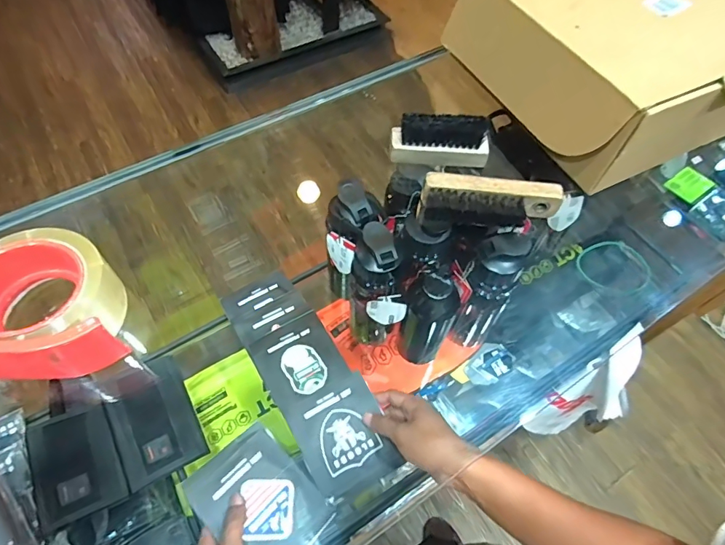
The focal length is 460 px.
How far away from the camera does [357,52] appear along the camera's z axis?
235.1 centimetres

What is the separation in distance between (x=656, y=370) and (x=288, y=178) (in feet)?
5.281

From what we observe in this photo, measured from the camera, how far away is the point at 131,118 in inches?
82.89

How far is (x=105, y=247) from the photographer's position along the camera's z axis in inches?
69.45

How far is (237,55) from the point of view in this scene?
2.221 m

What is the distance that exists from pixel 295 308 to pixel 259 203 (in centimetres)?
125.8

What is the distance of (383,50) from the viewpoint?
2384 mm

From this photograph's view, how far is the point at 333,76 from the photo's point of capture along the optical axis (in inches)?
89.65

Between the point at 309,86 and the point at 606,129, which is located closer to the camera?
the point at 606,129

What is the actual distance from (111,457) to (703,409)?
1.726 meters

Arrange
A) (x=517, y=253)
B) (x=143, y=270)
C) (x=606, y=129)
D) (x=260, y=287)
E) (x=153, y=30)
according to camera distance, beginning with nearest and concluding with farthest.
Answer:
1. (x=606, y=129)
2. (x=517, y=253)
3. (x=260, y=287)
4. (x=143, y=270)
5. (x=153, y=30)

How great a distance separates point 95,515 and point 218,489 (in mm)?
158

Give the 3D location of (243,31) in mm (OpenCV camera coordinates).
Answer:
(-550, -1111, 2104)

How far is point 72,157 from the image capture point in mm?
1959

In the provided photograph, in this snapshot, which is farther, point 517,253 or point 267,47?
point 267,47

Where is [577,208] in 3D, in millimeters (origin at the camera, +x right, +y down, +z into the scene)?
(293, -87, 620)

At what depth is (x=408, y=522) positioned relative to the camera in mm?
1319

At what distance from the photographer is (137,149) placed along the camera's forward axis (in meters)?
2.023

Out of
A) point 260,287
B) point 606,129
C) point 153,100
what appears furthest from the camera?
point 153,100

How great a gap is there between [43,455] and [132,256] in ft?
4.470

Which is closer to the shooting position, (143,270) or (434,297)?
(434,297)

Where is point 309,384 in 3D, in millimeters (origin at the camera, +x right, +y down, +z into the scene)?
(-73, 155, 630)

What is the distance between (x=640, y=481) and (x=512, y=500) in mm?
1266
